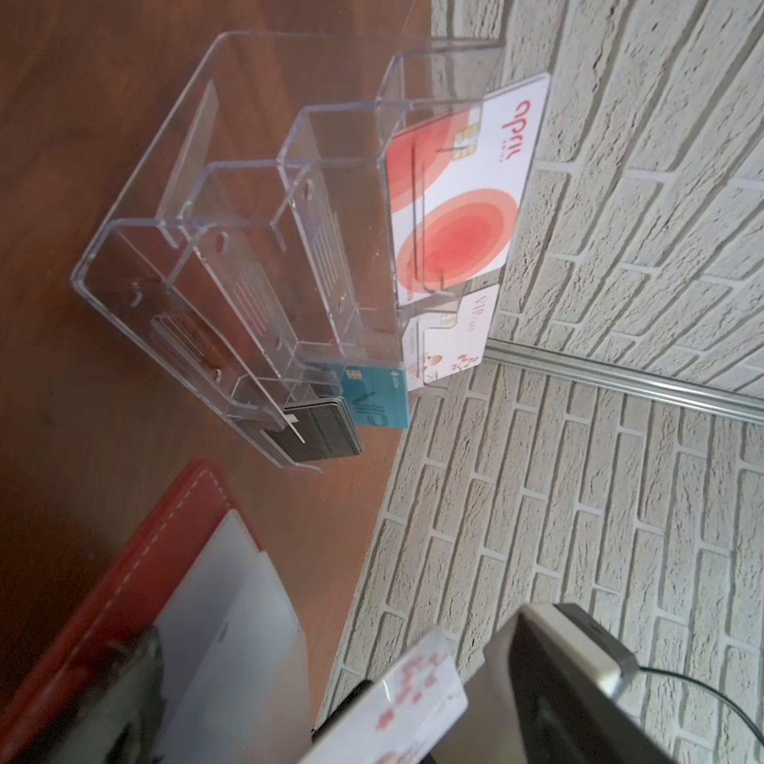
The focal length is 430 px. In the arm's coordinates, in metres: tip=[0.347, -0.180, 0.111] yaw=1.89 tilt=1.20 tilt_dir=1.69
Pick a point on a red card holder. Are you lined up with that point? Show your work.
Red card holder: pixel (141, 562)
Where the gripper would land if it went straight down: (189, 582)
Offset right in the picture ≈ -0.007 m
Offset up in the picture ≈ 0.017 m
Picture right, in the arm's axes = (cos(yaw), sin(yaw)) = (cos(1.89), sin(1.89)) = (-0.314, 0.949)
Picture up, in the arm's axes = (-sin(yaw), cos(yaw)) = (-0.949, -0.314)
Move = offset right · picture right + offset up · picture up = -0.007 · (-0.314, 0.949) + 0.017 · (-0.949, -0.314) = (-0.014, -0.012) m
Target = tip + move = (0.347, -0.180) + (-0.014, -0.012) = (0.333, -0.192) m
Length of the move = √((-0.014)² + (-0.012)²) = 0.018 m
Lined up (within 0.02 m)? 0.018 < 0.02, so yes
